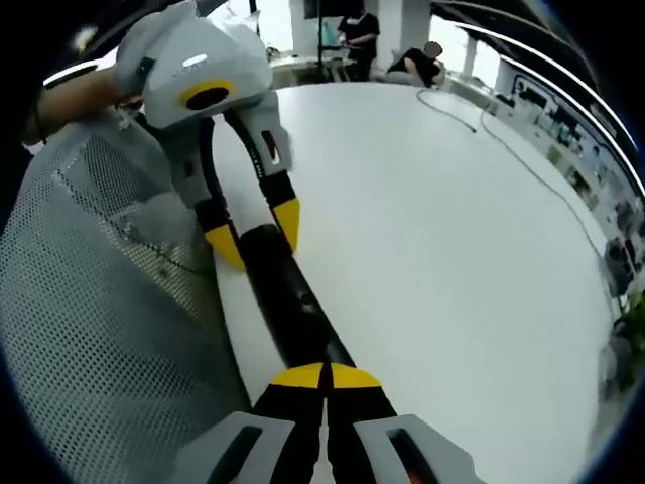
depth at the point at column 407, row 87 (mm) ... 620
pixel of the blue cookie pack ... not in frame
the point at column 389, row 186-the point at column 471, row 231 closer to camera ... point at column 471, row 231
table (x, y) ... column 454, row 252
